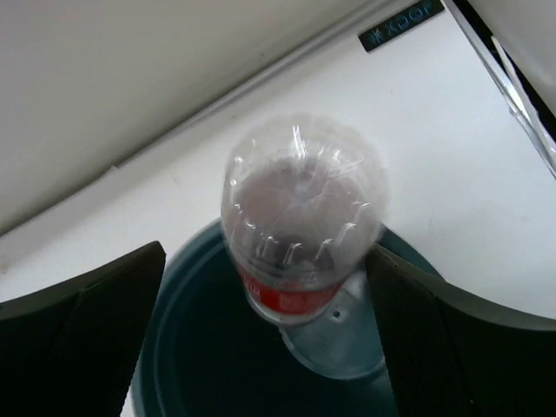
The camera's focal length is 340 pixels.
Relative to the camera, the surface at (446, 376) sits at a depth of 3.1 in.
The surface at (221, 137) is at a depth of 20.2 in.
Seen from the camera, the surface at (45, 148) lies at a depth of 18.4 in.
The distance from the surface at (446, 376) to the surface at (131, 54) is 16.9 in.
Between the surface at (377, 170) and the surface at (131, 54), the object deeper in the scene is the surface at (377, 170).
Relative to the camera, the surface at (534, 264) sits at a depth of 15.1 in.
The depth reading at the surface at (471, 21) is 17.4 in.
